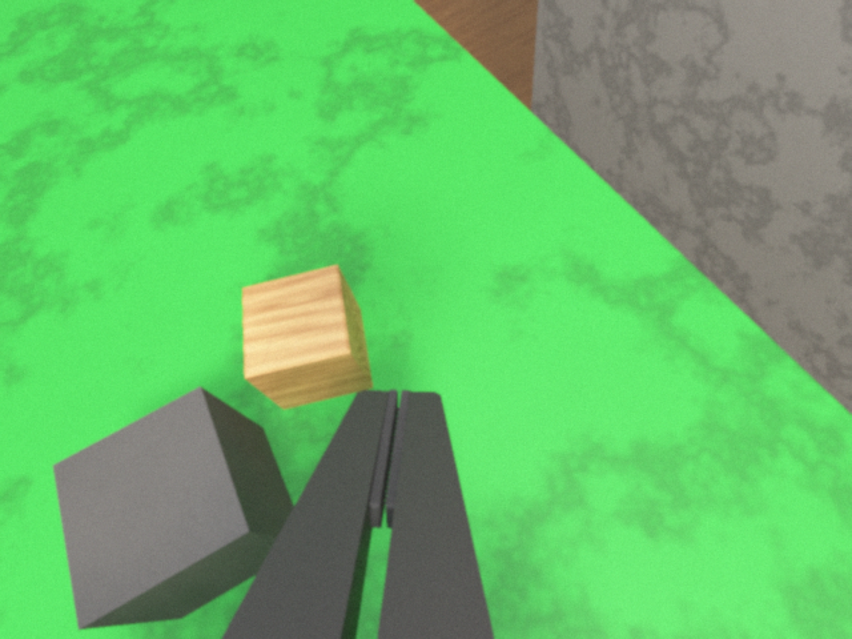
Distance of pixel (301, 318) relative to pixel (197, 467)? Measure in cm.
5
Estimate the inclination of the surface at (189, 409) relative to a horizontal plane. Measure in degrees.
0
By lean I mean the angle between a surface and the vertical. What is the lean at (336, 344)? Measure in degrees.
90
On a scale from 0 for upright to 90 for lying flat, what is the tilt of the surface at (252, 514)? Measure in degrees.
0
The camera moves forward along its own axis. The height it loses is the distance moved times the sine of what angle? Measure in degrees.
62
